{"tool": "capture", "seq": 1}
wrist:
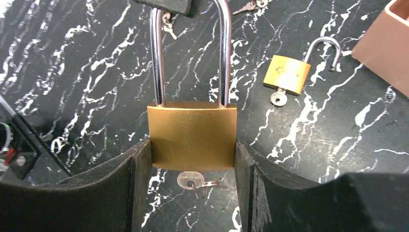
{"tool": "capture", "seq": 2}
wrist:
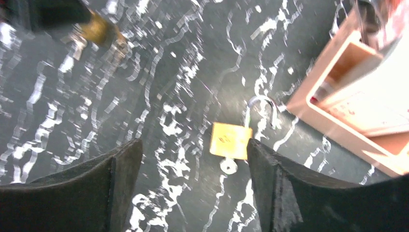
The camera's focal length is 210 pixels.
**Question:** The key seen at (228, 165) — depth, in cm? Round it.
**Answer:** 27 cm.

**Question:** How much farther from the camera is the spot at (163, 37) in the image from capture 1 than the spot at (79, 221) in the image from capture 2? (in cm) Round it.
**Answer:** 27 cm.

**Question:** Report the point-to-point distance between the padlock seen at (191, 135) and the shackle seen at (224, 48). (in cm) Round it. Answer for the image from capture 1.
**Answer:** 6 cm.

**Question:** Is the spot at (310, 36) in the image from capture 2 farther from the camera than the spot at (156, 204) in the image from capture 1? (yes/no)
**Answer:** No.

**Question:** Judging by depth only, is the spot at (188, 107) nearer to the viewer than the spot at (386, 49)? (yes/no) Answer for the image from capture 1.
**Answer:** Yes.

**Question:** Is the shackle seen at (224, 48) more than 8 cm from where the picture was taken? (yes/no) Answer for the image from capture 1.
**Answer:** Yes.

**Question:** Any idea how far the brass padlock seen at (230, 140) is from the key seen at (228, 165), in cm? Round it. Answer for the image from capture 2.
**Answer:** 4 cm.

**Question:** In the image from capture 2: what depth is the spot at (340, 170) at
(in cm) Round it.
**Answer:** 25 cm.

